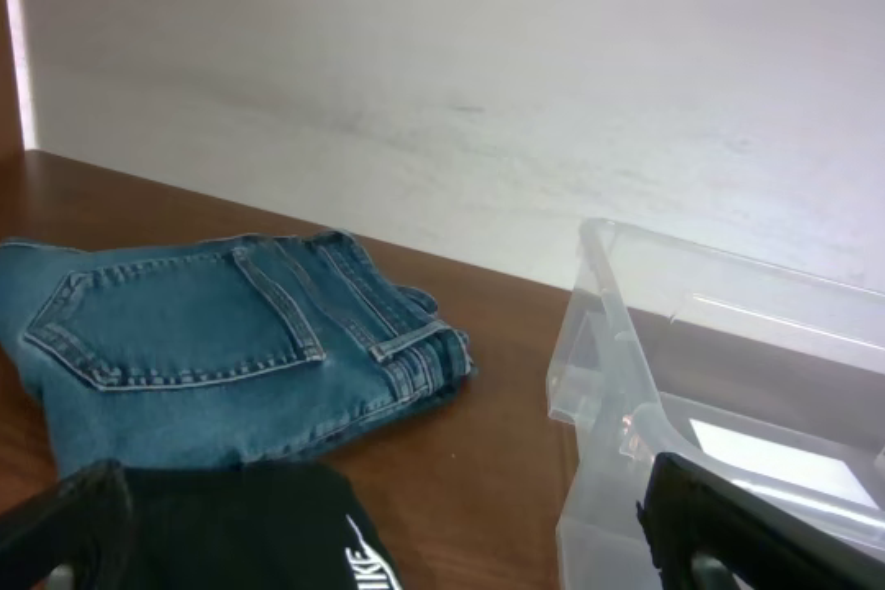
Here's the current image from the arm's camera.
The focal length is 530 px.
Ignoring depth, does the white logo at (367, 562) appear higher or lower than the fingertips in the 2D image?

lower

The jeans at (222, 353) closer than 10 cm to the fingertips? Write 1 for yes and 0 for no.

0

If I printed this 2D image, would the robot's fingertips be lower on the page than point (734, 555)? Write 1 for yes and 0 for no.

0

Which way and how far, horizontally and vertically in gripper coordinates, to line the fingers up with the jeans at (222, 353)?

10.1 cm left / 9.5 cm down

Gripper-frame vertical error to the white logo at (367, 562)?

14.1 cm down

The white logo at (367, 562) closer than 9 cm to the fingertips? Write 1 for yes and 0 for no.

0

